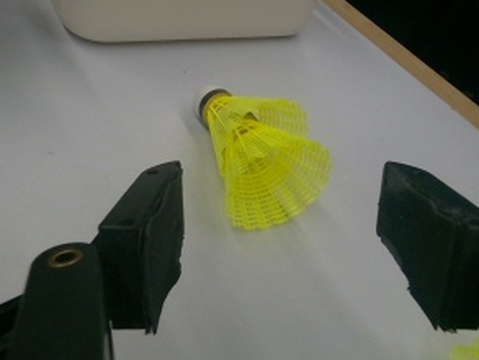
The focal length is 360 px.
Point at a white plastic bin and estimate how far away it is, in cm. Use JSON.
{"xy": [118, 4], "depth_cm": 25.9}
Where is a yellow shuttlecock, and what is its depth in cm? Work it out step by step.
Position in the image: (273, 164)
Edge pixels: (252, 98), (288, 217)
Size in pixels = √((288 − 252)² + (217 − 98)²) = 124 px
True size ≈ 7.6 cm
Distance = focal length × true size / size in pixels = 360 × 7.6 / 124 = 22.1 cm
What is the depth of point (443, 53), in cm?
138.7
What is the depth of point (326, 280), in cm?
20.2
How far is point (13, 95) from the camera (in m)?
0.226
